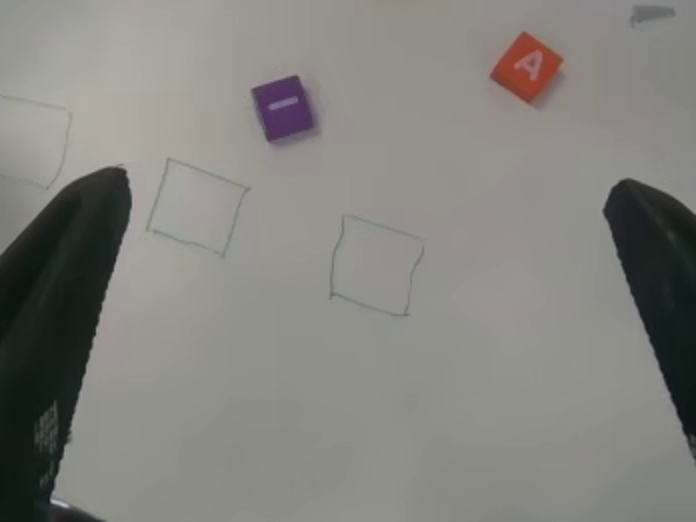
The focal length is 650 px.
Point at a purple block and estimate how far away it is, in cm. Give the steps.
Location: (279, 97)
Opposite edges: (275, 83), (291, 134)
Apparent size = √((291 − 275)² + (134 − 83)²) = 53 px
Real size ≈ 3.2 cm
Depth = focal length × real size ÷ apparent size = 650 × 3.2 ÷ 53 = 39.2 cm
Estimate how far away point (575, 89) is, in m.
0.40
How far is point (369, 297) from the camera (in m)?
0.38
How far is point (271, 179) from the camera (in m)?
0.39
